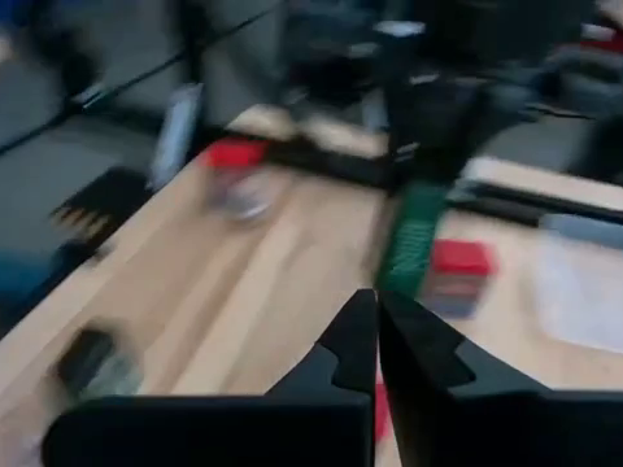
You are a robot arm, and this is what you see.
Q1. What's the camera depth reading for the spot at x=255, y=199?
A1. 0.539 m

Q2. From the camera, how far is the spot at x=252, y=218?
A2. 0.568 m

Q3. Farther one, the spot at x=418, y=215 or the spot at x=493, y=366?
A3. The spot at x=418, y=215

Q4. Looking at this photo, is the spot at x=165, y=282 or the spot at x=0, y=230 farther from where the picture was taken?
A4. The spot at x=0, y=230

